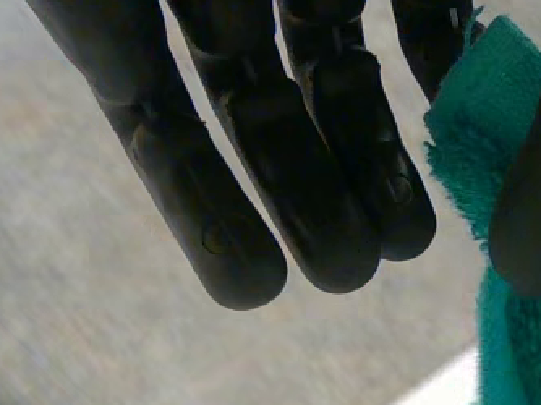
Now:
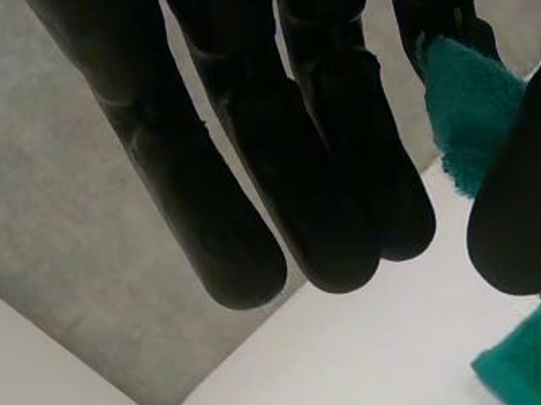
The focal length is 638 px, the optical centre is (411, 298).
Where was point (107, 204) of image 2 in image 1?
[132, 336]
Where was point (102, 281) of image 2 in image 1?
out of view
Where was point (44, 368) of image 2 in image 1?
out of view
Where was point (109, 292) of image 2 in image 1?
out of view
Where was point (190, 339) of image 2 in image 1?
out of view
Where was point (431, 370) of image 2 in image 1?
out of view
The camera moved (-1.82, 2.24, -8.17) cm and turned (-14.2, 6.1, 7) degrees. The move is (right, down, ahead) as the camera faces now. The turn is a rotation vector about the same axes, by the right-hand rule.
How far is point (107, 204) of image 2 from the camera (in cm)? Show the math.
Same point in image 1: (132, 336)
Lens distortion: small
Corrected for the turn = (132, 336) rotated by (14.2, -6.1, -7) degrees = (41, 215)
Disparity in x = 41 - 107 = -66 px
Pixels from centre = 41 - 411 = -370 px
Depth = (focal length * move right - pixels from centre * move ahead) / disparity = (638 * (-1.82) - (-370) * (-8.17)) / (-66) = (-1161.16 - 3022.9) / (-66) = -4184.06 / (-66) = 63.4 cm
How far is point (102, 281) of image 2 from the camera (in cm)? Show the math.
Same point in image 1: out of view, so can't triangulate
Depth ≈ 65.1 cm
